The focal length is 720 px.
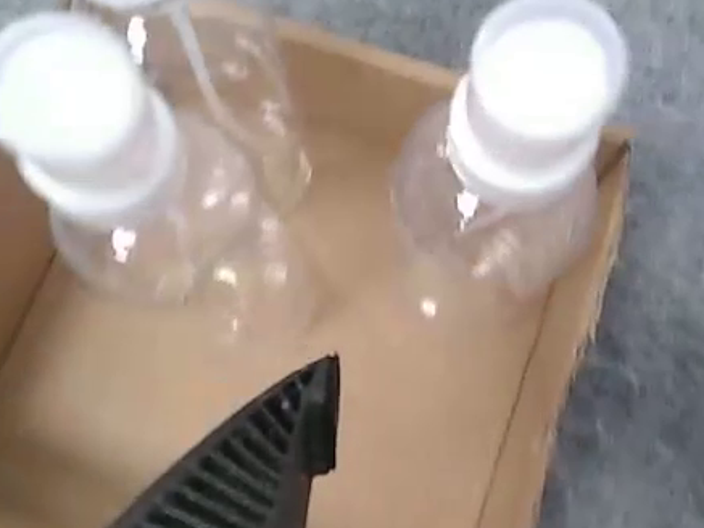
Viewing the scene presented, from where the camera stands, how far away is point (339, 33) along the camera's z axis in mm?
264

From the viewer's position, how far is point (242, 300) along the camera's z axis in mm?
232

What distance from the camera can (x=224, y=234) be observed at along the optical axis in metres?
0.147

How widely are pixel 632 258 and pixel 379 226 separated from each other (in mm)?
83

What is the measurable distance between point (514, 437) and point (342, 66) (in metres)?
0.115

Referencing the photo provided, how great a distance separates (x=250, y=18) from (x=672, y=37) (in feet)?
0.541

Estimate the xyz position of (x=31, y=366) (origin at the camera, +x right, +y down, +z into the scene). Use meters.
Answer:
(-0.095, 0.031, 0.229)

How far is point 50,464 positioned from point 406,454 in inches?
4.06

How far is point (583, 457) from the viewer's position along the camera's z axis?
21.0 centimetres

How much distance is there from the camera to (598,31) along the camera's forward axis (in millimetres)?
102

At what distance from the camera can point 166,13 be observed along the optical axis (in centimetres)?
14.9

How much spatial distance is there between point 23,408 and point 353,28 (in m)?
0.165

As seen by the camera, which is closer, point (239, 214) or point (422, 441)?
point (239, 214)

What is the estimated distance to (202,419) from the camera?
222 millimetres

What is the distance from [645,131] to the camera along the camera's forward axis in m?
0.241

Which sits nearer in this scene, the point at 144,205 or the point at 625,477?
the point at 144,205

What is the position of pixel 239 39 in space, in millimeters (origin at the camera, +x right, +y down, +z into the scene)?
(-24, -49, 162)

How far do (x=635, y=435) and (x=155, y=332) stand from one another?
0.490 ft

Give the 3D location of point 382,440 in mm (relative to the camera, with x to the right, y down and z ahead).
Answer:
(9, 53, 216)

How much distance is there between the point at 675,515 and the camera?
20.3 centimetres

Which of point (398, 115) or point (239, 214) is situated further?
point (398, 115)
